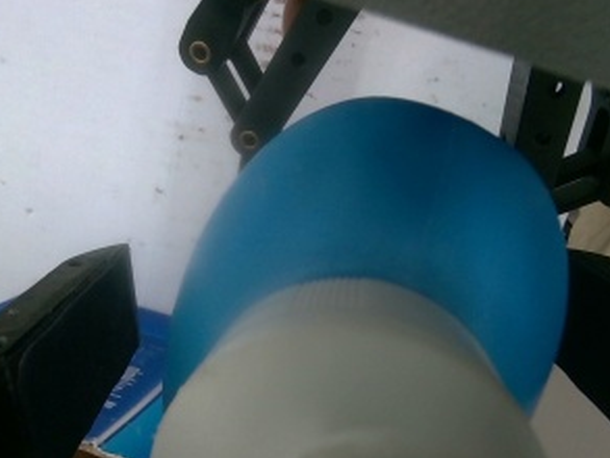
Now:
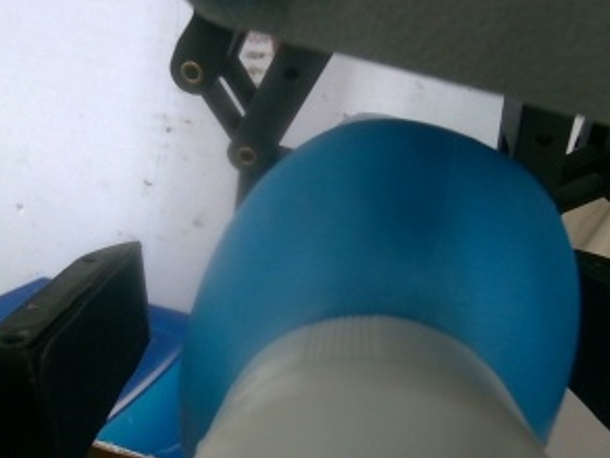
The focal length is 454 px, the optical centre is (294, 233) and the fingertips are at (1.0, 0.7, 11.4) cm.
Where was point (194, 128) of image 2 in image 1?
[207, 136]
